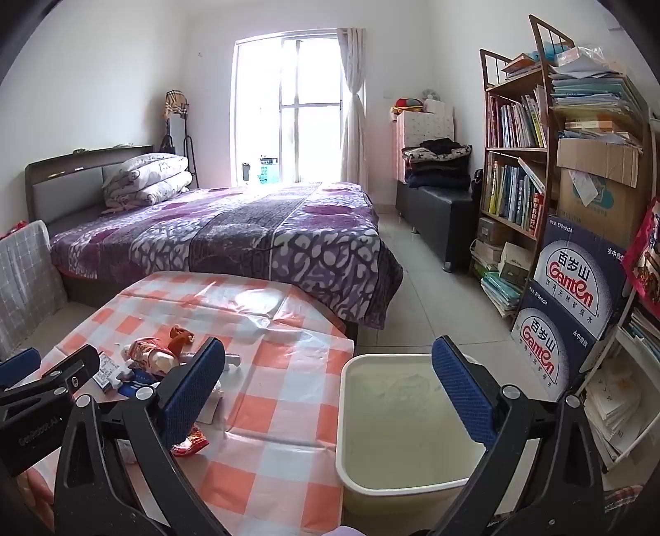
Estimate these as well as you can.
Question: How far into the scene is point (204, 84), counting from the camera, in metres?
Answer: 2.084 metres

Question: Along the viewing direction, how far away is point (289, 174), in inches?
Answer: 101.8 inches

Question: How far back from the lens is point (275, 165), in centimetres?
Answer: 262.3 centimetres

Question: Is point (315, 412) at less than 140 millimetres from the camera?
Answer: no

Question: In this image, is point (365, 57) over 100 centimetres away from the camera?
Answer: yes

